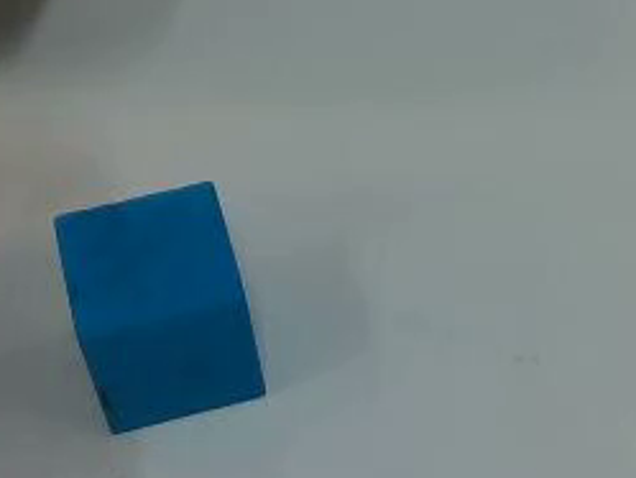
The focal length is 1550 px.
Measured across, the blue cube comes to 0.05m.
In camera coordinates, the blue cube has a depth of 0.45m.
